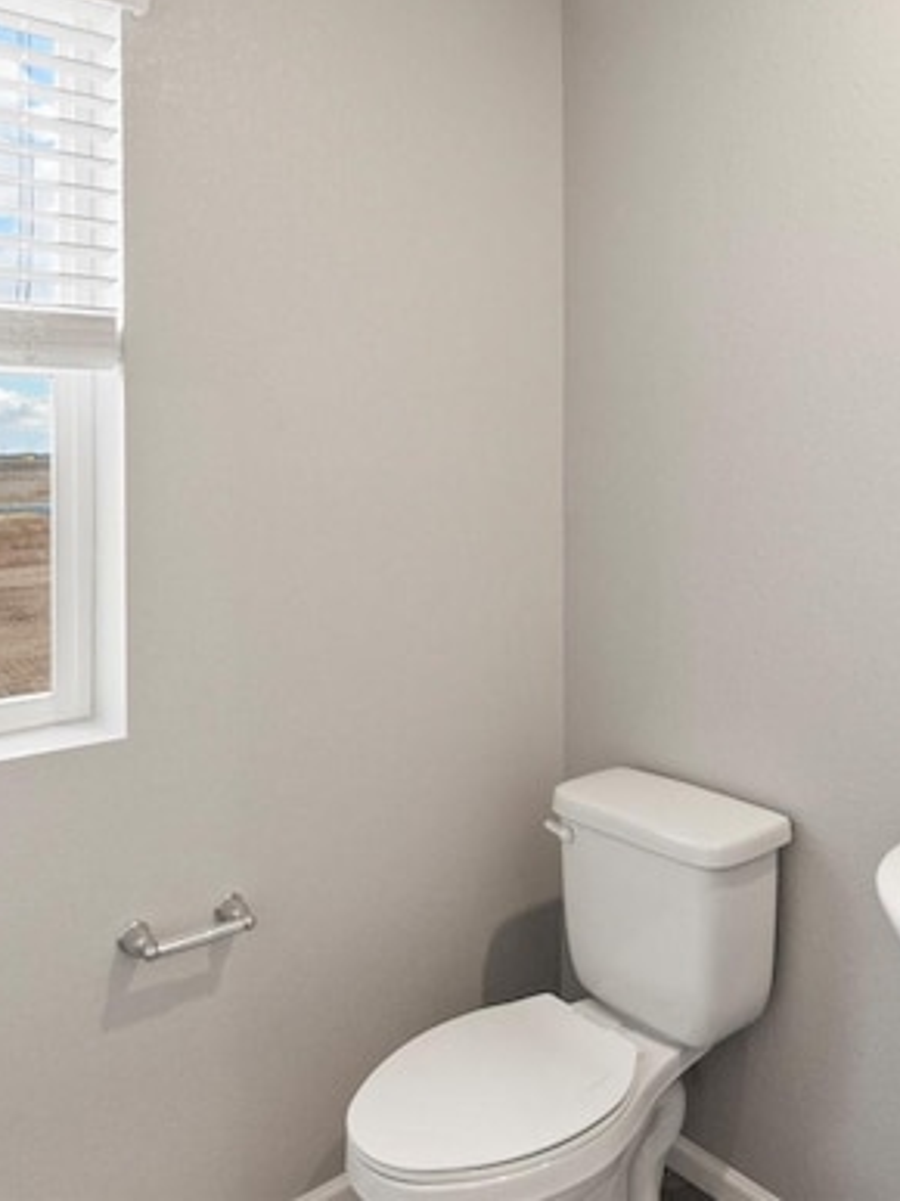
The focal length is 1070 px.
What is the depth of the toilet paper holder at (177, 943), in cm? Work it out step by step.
Endpoints: (116, 950), (253, 910)
Actual size ≈ 22.7 cm
Size in pixels = √((253 - 116)² + (950 - 910)²) = 143 px
Depth = focal length · actual size / size in pixels = 1070 · 22.7 / 143 = 169.9 cm
